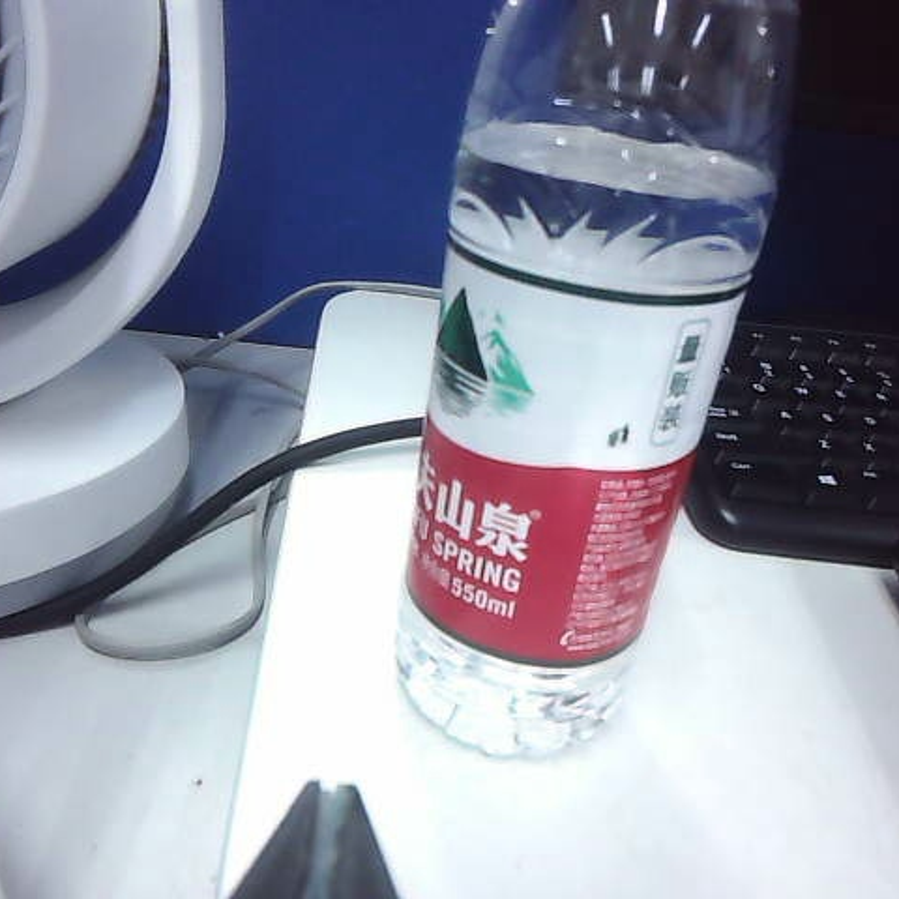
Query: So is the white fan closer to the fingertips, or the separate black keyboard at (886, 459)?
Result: I'd say the white fan.
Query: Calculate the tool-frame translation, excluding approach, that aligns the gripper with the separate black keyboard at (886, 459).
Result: It's 181 mm right and 76 mm down in the gripper's frame.
